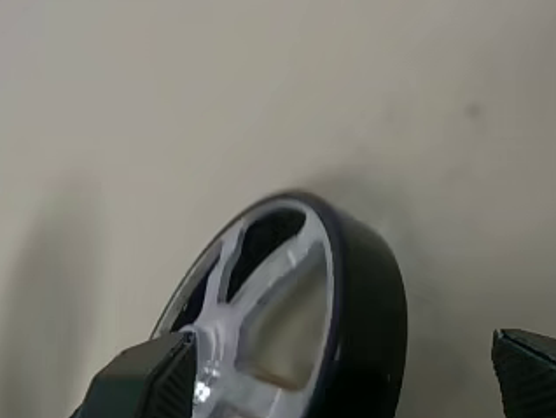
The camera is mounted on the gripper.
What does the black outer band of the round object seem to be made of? Rubber or plastic
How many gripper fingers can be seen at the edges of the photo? Two fingers
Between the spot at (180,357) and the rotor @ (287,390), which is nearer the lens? The spot at (180,357)
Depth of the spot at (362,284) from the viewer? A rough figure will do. Roughly 12 centimetres
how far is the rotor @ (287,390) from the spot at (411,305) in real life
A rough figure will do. Roughly 3 centimetres
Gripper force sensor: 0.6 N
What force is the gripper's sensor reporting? The gripper's force sensor reads 0.6 N.
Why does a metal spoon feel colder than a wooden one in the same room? Metal conducts heat away from your hand faster than wood does.
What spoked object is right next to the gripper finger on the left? Wheel
